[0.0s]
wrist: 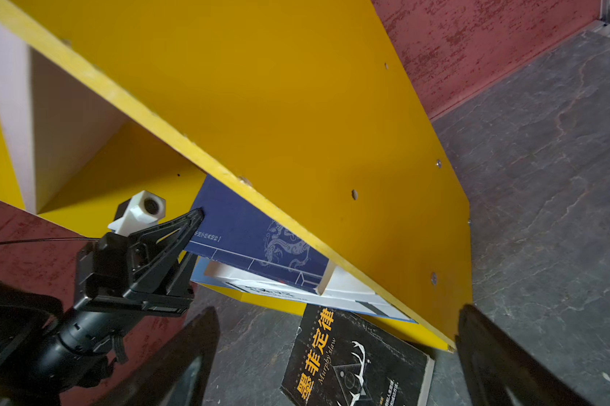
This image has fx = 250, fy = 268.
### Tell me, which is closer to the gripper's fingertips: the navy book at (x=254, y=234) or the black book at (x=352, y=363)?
navy book

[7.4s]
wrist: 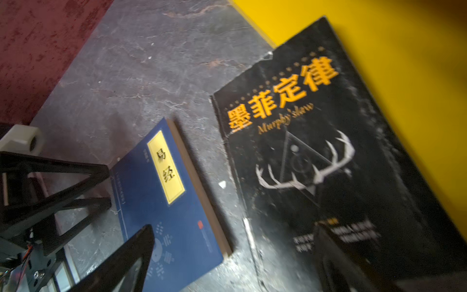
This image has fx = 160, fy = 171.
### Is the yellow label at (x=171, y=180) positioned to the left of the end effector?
Yep

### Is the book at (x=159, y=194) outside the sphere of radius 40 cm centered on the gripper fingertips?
Nope

